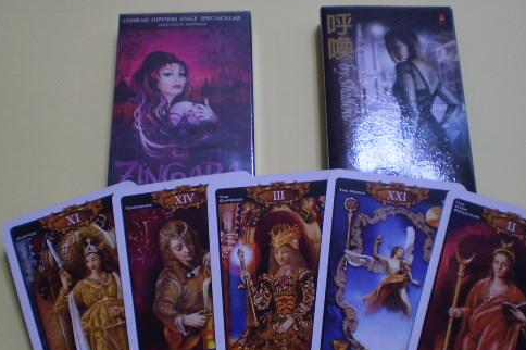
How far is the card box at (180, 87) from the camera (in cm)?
40.4
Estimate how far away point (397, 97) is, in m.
0.400
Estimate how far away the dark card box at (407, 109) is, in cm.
40.9
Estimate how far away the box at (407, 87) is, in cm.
40.9
